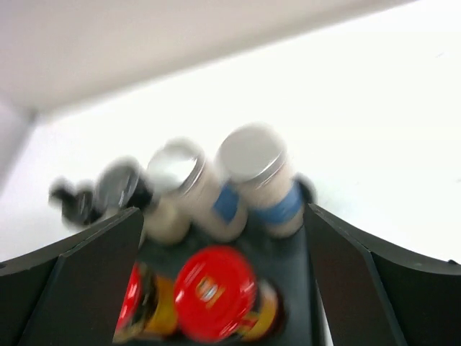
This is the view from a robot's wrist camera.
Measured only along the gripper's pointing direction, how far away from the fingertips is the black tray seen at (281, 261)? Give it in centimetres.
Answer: 5.8
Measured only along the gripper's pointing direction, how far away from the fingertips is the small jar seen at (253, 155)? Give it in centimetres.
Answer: 9.1
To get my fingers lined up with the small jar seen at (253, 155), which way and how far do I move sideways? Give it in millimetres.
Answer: 25 right
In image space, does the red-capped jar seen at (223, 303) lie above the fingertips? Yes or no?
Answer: no
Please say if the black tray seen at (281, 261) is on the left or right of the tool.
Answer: right
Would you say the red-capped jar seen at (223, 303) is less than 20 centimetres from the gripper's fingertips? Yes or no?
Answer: yes
